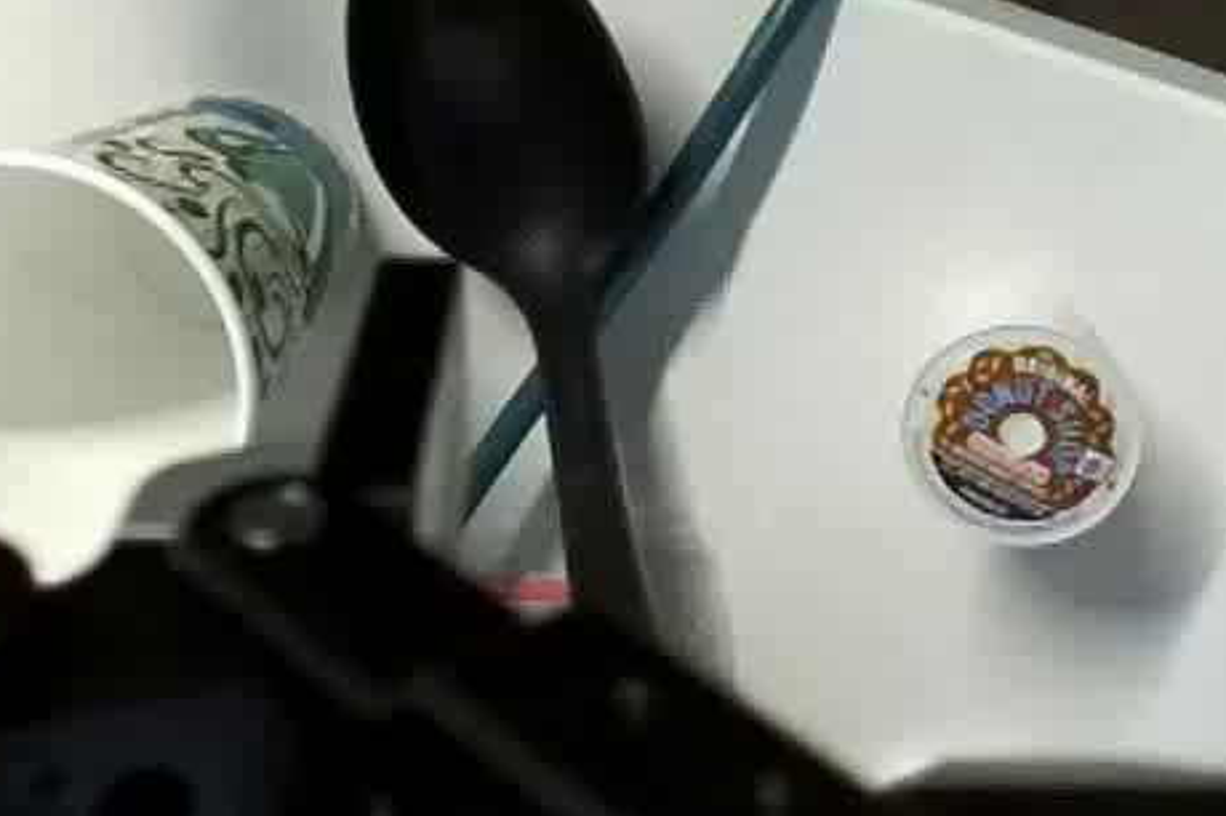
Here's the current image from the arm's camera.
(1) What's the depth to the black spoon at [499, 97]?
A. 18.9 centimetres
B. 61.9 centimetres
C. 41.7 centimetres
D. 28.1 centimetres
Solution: C
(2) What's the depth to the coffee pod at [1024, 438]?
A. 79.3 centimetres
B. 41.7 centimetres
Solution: B
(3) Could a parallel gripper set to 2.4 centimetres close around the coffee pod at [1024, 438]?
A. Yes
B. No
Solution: B
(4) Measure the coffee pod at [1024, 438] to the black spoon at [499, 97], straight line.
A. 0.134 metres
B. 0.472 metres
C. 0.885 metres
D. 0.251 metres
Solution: A
